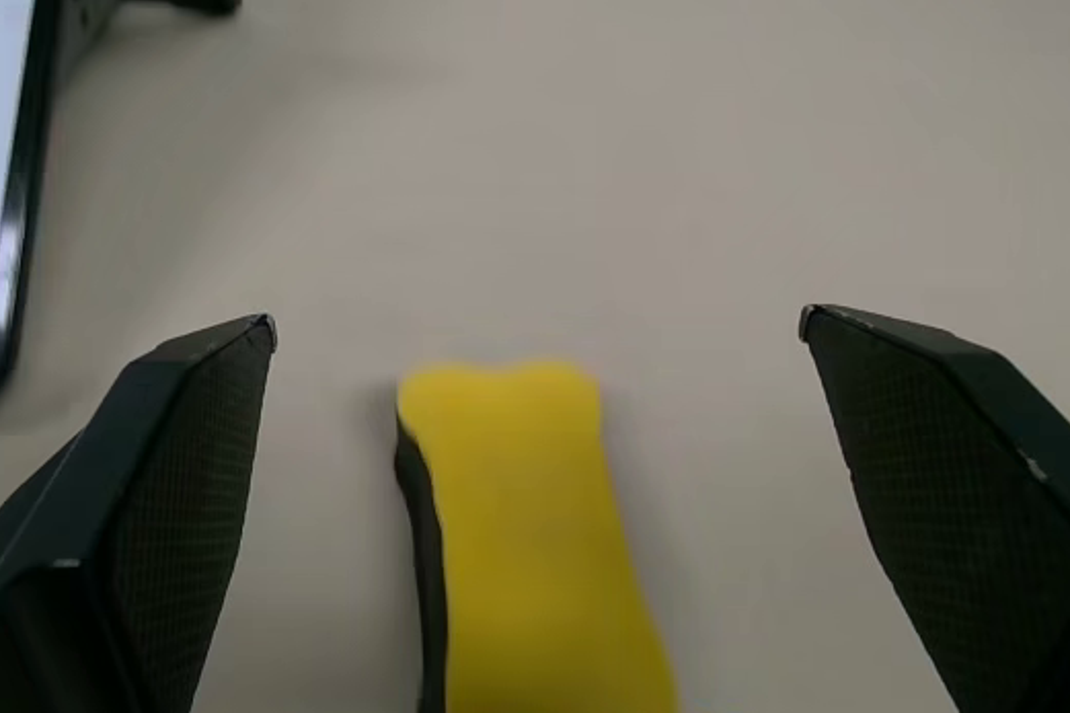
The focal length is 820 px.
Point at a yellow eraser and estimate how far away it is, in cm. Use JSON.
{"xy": [537, 559], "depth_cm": 15.5}
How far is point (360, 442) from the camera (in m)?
0.190
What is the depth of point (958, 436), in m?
0.073
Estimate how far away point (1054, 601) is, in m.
0.062
